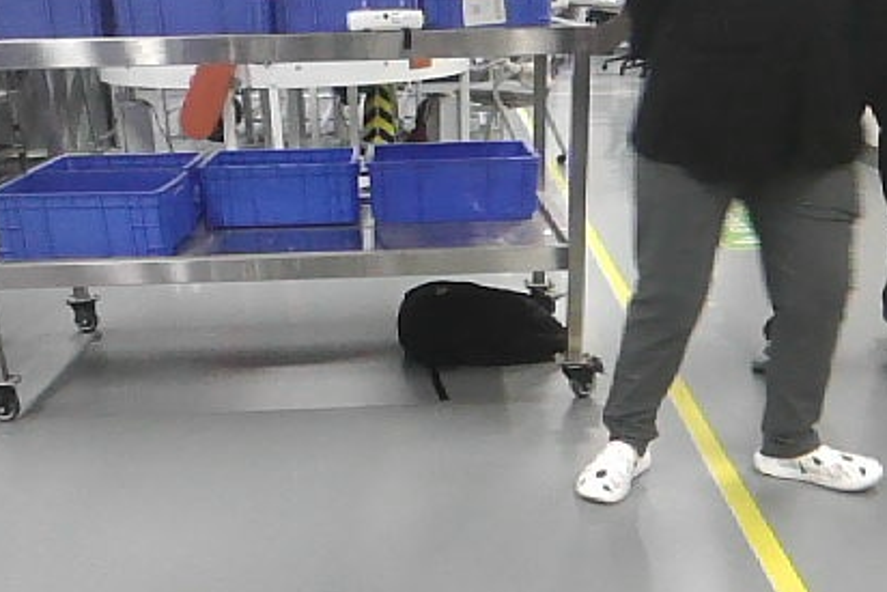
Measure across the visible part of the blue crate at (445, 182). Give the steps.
Physical size ≈ 42.5 cm
Edges: (371, 184), (536, 180)
Size in pixels = √((536 - 371)² + (184 - 180)²) = 165 px
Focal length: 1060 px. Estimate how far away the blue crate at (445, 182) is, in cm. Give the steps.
Distance = focal length · physical size / size in pixels = 1060 · 42.5 / 165 = 273.0 cm
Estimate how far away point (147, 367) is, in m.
2.840
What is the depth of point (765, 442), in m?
2.217
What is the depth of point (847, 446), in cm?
233.4
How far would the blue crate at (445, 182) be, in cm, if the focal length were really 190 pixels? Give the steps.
Distance = focal length · physical size / size in pixels = 190 · 42.5 / 165 = 48.9 cm
